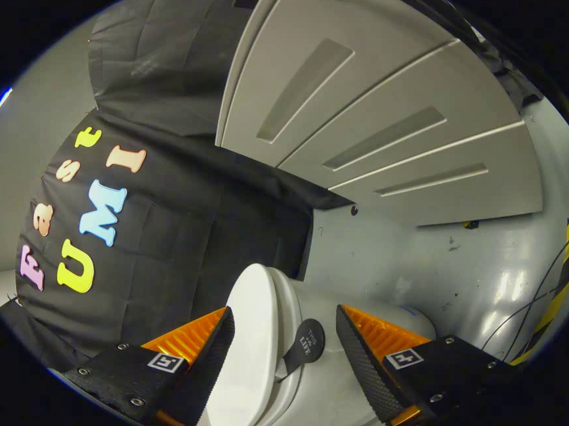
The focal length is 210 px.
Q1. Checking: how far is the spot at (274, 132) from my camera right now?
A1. ~306 mm.

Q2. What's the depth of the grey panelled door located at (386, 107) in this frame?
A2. ~186 mm.

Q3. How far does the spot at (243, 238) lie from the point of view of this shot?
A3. ~1125 mm.

